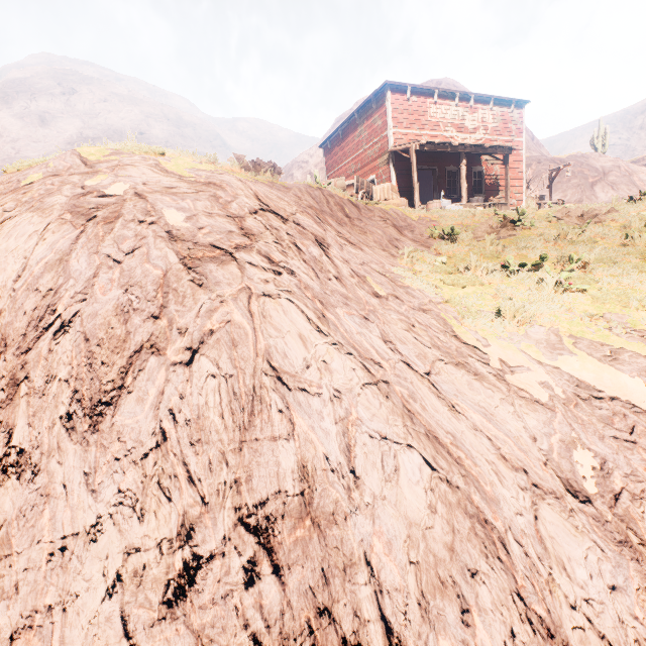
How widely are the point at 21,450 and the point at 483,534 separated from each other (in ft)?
10.1

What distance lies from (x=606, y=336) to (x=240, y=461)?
173 inches

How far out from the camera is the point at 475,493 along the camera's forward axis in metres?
2.28

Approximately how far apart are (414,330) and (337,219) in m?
4.43

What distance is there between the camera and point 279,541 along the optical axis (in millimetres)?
1854

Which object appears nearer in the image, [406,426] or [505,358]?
[406,426]

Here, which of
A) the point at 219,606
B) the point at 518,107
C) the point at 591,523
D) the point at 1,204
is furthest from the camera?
the point at 518,107

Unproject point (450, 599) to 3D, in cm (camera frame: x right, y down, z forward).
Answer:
(75, 163, 191)

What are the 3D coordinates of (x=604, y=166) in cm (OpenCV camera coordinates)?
(2883, -1610, 3312)

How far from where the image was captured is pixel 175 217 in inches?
125

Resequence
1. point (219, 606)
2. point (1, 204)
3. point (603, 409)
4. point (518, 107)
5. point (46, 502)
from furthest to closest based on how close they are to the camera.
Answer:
point (518, 107) > point (1, 204) > point (603, 409) > point (46, 502) > point (219, 606)

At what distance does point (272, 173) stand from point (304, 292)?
20.4 feet

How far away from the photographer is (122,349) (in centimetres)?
225

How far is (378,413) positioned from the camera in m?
2.38

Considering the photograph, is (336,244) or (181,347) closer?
(181,347)

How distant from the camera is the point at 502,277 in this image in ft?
18.2

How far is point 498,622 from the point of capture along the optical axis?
1.89m

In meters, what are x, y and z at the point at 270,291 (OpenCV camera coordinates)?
(-0.45, -0.27, 2.74)

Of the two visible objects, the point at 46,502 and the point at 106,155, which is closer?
the point at 46,502

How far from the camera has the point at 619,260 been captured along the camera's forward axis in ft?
19.8

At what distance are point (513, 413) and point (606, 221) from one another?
8777 mm

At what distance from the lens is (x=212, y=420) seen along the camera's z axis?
207 cm

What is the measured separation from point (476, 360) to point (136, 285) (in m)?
3.43
